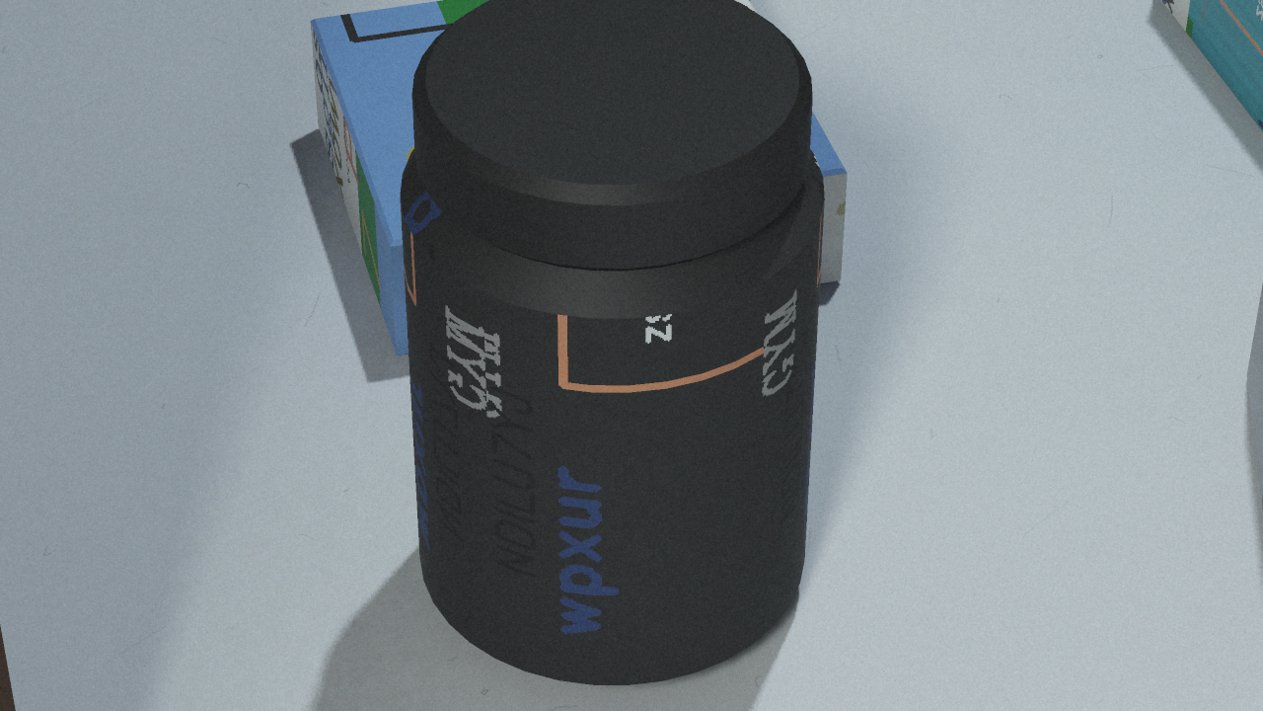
the spot at [442, 252] depth from viewpoint ... 43.8 cm
camera-to-jar near [612, 331] distance ... 43.0 cm
distance from camera to the spot at [93, 399] ... 53.7 cm
